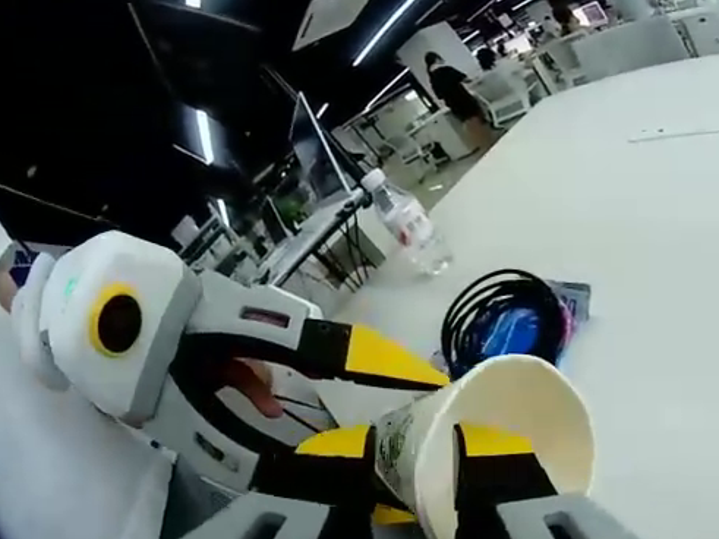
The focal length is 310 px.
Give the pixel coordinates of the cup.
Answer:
(523,413)

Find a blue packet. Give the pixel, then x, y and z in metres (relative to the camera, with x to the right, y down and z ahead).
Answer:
[520,337], at (0.128, 0.054, 0.219)

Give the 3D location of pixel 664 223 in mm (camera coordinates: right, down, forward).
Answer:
(293, -53, 189)

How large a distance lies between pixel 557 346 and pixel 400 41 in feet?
18.23

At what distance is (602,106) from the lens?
0.49 metres

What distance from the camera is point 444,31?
3.68m

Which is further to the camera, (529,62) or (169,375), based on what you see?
(529,62)

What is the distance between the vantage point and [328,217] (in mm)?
632

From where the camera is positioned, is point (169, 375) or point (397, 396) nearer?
point (169, 375)

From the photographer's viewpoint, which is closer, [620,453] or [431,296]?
[620,453]

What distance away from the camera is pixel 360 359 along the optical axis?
0.404 ft

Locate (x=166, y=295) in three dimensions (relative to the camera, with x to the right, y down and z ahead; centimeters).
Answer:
(-8.0, 0.9, 10.8)

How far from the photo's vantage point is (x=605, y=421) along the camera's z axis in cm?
13.2

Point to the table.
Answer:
(715,238)

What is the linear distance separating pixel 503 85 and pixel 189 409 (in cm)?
326.6

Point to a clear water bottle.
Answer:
[407, 230]

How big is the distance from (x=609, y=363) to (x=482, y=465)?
0.17m

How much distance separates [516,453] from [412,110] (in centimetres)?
526.2

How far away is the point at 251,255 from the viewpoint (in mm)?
4537

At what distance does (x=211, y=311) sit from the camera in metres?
0.14

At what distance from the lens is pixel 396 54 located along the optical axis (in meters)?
4.30
